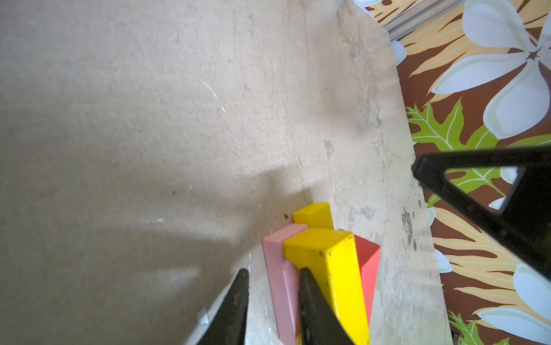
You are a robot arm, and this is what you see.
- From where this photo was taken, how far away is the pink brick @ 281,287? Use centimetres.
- about 11.0 centimetres
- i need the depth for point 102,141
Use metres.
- about 0.074 metres
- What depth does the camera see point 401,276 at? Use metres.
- about 0.271 metres
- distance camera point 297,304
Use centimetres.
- about 10.7 centimetres
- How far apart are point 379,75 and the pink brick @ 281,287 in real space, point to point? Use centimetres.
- about 34.6 centimetres
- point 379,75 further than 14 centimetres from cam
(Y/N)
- Y
